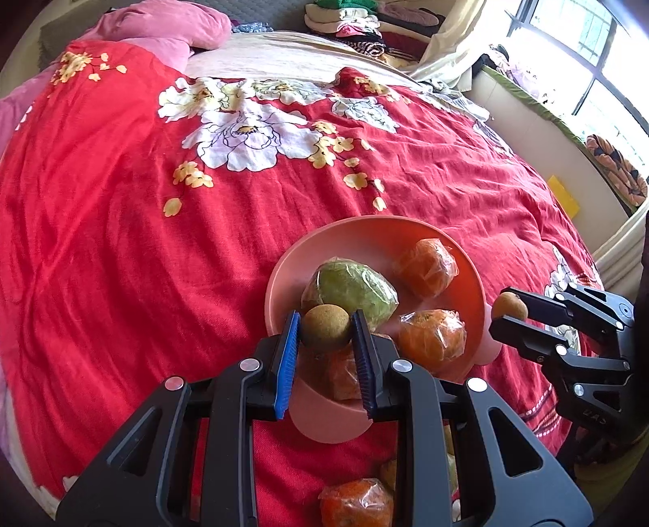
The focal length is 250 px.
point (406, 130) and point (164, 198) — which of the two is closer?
point (164, 198)

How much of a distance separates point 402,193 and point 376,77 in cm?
58.0

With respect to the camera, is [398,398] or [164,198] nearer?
[398,398]

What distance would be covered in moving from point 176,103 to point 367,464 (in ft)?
1.474

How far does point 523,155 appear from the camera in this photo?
117.2 cm

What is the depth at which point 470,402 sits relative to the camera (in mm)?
55

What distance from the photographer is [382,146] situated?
0.260 m

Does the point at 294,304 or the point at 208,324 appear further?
the point at 294,304

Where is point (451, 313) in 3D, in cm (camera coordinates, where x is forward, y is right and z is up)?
(13.7, 7.8, -3.3)

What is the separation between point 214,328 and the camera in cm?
12.7

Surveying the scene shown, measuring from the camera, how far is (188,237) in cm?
15.3

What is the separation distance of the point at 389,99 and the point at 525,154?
1.543 m

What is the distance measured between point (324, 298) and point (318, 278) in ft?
0.043

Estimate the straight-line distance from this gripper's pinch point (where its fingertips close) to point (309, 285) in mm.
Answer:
25

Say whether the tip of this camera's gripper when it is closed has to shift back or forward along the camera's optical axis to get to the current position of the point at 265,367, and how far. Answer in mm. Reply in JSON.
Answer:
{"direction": "back", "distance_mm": 50}

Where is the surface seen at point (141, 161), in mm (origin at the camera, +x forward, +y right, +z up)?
(190, -186, 100)

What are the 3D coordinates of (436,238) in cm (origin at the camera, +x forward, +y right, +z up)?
(18.6, 8.9, 1.7)

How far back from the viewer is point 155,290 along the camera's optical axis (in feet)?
0.422

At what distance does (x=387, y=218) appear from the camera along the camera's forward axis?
0.184m

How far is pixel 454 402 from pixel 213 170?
22.7cm

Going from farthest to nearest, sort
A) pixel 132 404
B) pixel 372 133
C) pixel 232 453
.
1. pixel 372 133
2. pixel 132 404
3. pixel 232 453

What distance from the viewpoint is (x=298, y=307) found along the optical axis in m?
0.148

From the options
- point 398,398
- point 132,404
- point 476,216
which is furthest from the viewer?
point 476,216

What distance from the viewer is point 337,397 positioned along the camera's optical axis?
0.119 meters

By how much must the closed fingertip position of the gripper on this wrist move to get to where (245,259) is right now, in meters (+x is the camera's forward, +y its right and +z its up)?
(0.027, -0.051, 0.035)

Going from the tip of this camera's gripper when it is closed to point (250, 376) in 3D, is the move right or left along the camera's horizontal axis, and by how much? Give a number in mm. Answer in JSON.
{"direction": "left", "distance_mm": 24}

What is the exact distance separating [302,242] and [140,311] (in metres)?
0.116
